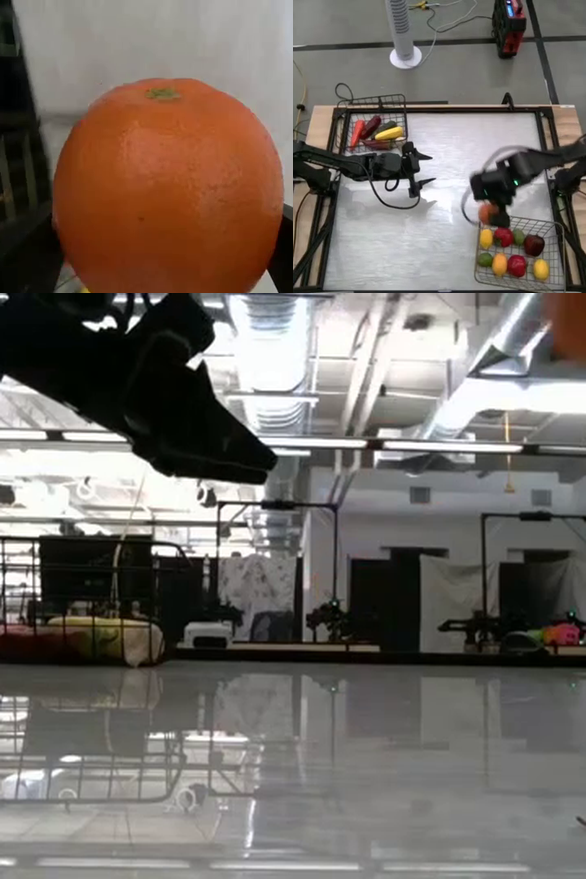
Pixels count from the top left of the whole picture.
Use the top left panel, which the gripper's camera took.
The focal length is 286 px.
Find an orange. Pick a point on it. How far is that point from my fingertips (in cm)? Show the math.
Where the fingertips would meet: pixel (161, 208), depth ≈ 10.9 cm
Orange: pixel (167, 196), depth ≈ 6.7 cm
Ahead = object depth - fingertip depth = 6.7 - 10.9 = -4.2 cm
Right of the fingertips ≈ -0.3 cm
Down from the fingertips ≈ -1.0 cm
Total distance = √(ahead² + right² + down²) = √((-4.2)² + (-0.3)² + (-1.0)²) = 4.3 cm
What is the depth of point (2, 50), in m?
0.338
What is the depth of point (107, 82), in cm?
31.1
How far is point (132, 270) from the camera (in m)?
0.072
